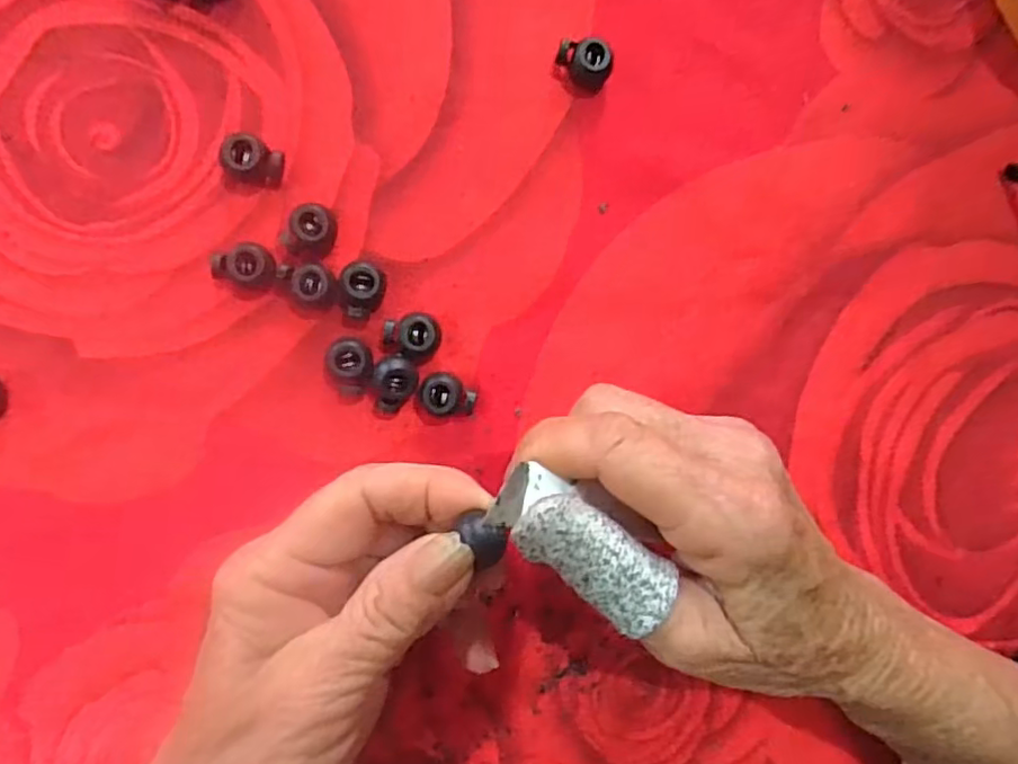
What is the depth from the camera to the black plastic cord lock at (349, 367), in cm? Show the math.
Edges: (349, 337), (349, 396)
True size across the line of sight ≈ 2.0 cm
Apparent size = 396 − 337 = 59 px
Focal length ≈ 680 px
Depth = focal length × true size ÷ apparent size = 680 × 2.0 ÷ 59 = 23.1 cm
